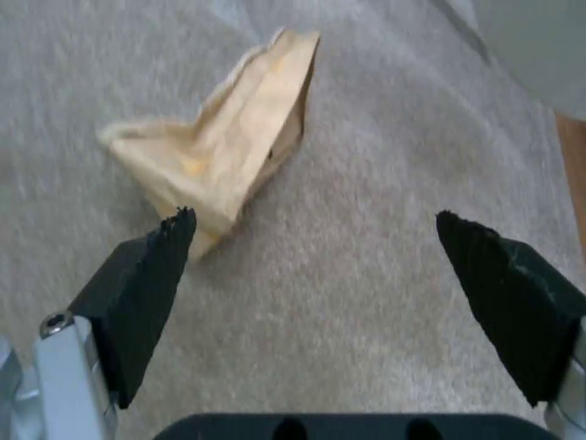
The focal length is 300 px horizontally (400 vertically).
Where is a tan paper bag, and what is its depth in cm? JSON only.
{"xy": [208, 164], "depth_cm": 17.5}
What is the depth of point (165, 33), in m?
0.248
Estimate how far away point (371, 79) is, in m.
0.361
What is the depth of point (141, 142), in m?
0.161
